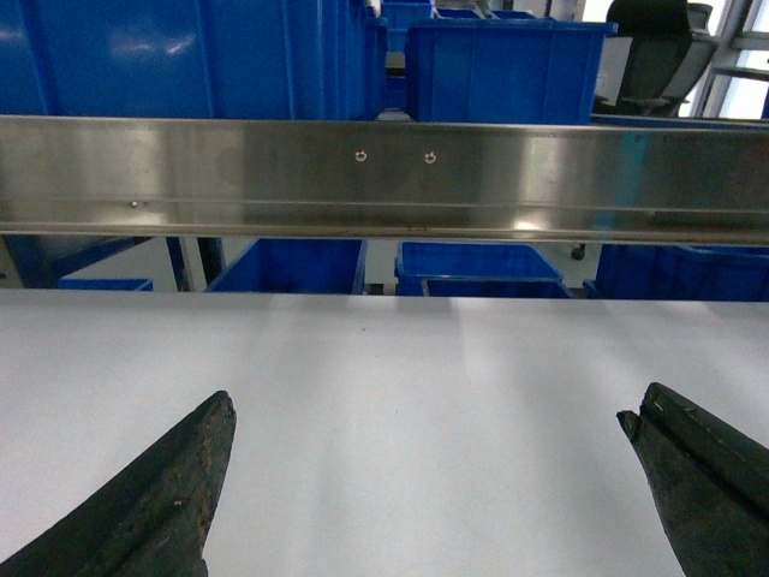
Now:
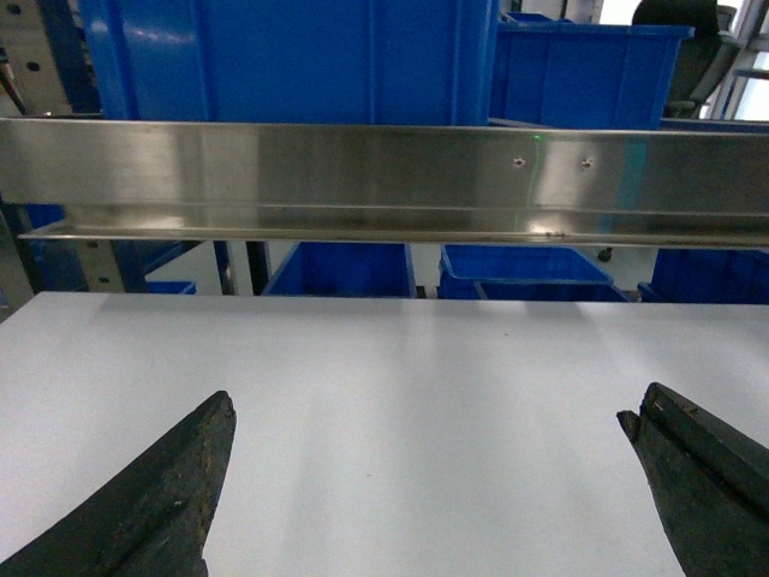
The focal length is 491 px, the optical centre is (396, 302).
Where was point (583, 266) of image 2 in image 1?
[539, 263]
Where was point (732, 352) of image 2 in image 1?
[591, 346]
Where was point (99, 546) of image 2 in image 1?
on the gripper
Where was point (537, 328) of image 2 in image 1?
[403, 322]
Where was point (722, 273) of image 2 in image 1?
[652, 269]
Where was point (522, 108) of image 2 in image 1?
[449, 105]
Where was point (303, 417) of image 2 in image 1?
[132, 407]
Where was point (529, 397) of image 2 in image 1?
[364, 389]
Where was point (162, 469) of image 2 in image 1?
on the gripper
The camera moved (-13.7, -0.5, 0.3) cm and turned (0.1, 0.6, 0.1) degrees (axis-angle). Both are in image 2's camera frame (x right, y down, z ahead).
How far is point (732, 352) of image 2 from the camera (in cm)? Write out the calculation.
Match in image 1: (591, 346)
Lens distortion: small
With the camera's turn undone = (591, 346) rotated by (-0.1, -0.6, -0.1) degrees = (585, 346)
Parallax in x = 585 - 732 = -147 px
Pixels from centre = 585 - 396 = 189 px
Depth = (focal length * move right - pixels from centre * move ahead) / parallax = (491 * (-13.7) - 189 * 0.3) / (-147) = (-6726.7 - 56.7) / (-147) = -6783.4 / (-147) = 46.1 cm
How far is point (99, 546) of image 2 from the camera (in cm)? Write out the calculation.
Match in image 1: it moves with the camera, so can't triangulate
Depth ~ 6.2 cm
